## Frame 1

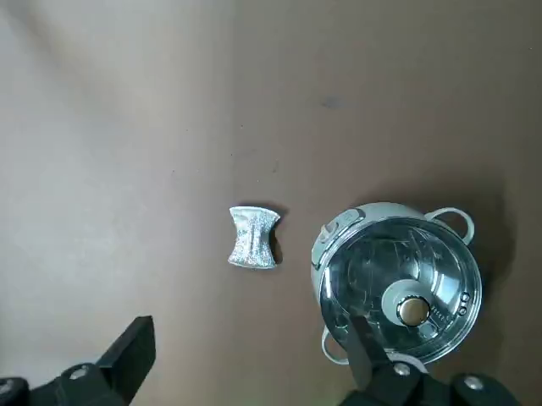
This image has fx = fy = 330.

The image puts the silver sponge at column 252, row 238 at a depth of 610 mm.
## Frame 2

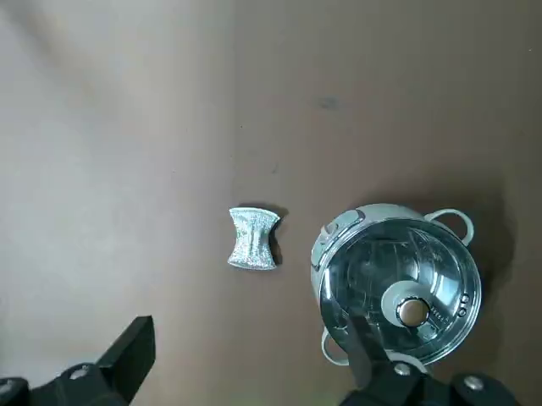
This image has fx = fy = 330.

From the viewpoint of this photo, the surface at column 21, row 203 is 644 mm away.
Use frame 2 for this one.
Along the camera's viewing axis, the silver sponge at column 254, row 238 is 610 mm out.
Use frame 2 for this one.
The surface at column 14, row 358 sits 691 mm from the camera.
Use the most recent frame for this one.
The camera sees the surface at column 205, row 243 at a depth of 633 mm.
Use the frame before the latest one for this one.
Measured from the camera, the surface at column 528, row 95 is 560 mm away.
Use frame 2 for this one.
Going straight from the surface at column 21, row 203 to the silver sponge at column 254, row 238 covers 470 mm.
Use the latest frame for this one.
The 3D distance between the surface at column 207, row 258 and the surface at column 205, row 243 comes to 29 mm.
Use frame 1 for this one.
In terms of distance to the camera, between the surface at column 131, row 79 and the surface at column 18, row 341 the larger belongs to the surface at column 18, row 341.
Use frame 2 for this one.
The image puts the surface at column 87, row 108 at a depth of 611 mm.
